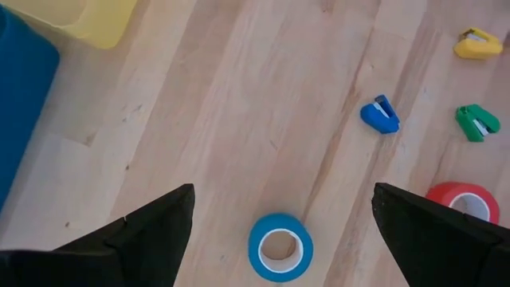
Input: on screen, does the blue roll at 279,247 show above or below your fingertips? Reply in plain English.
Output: In the camera image, the blue roll at 279,247 is below the fingertips.
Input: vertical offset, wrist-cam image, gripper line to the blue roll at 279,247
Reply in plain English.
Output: The vertical component of the blue roll at 279,247's offset from the gripper axis, in the wrist image, is 13.2 cm down.
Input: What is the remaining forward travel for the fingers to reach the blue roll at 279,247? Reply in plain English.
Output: For the fingertips to be even with the blue roll at 279,247, the arm must advance 11.7 cm.
